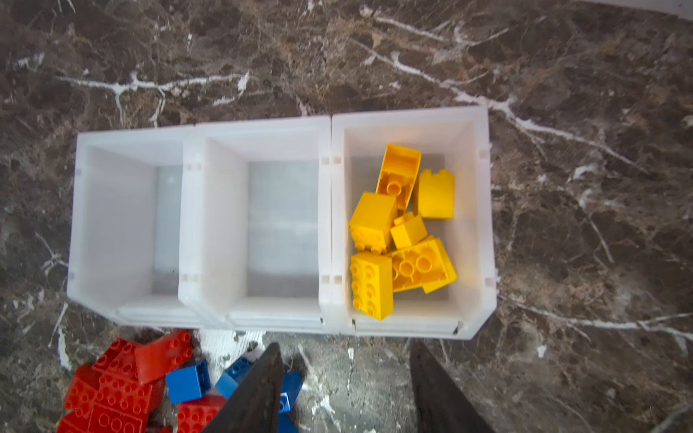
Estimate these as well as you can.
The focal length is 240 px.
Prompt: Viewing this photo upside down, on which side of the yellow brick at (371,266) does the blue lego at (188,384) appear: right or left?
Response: right

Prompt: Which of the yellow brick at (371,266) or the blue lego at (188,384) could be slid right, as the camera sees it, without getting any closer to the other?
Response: the yellow brick

